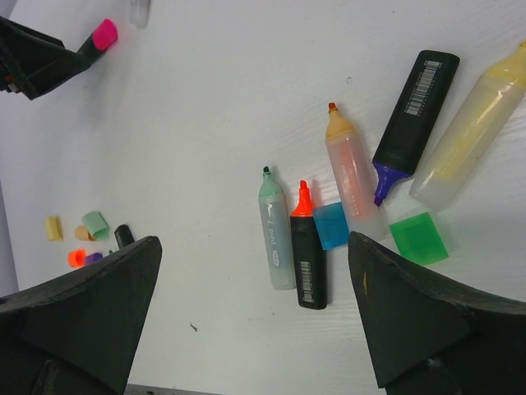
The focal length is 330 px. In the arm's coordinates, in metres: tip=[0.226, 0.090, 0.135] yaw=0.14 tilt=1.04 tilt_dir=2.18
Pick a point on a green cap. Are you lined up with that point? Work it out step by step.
Green cap: pixel (417, 238)
Spot straight below the gripper: (344, 226)
Error right in the image: about 0.046 m
Error up in the image: about -0.006 m
Image right, in the arm's axes = (cos(yaw), sin(yaw)) = (cos(0.14), sin(0.14)) = (0.990, 0.140)
Image up, in the arm's axes = (-sin(yaw), cos(yaw)) = (-0.140, 0.990)
Move = error right * image right + error up * image up = 0.046 * (0.990, 0.140) + (-0.006) * (-0.140, 0.990) = (0.046, 0.001) m
Target = tip + move = (0.226, 0.090) + (0.046, 0.001) = (0.272, 0.091) m
Length of the move = sqrt(0.046^2 + 0.001^2) = 0.046 m
Lined up (within 0.02 m)? 0.046 >= 0.02, so no
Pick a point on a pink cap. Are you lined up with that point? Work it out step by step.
Pink cap: pixel (104, 36)
Spot straight below the gripper: (344, 226)
Error right in the image: about -0.310 m
Error up in the image: about 0.229 m
Image right, in the arm's axes = (cos(yaw), sin(yaw)) = (cos(0.14), sin(0.14)) = (0.990, 0.140)
Image up, in the arm's axes = (-sin(yaw), cos(yaw)) = (-0.140, 0.990)
Move = error right * image right + error up * image up = -0.310 * (0.990, 0.140) + 0.229 * (-0.140, 0.990) = (-0.339, 0.183) m
Target = tip + move = (0.226, 0.090) + (-0.339, 0.183) = (-0.113, 0.273) m
Length of the move = sqrt((-0.339)^2 + 0.183^2) = 0.385 m
Lined up (within 0.02 m)? 0.385 >= 0.02, so no
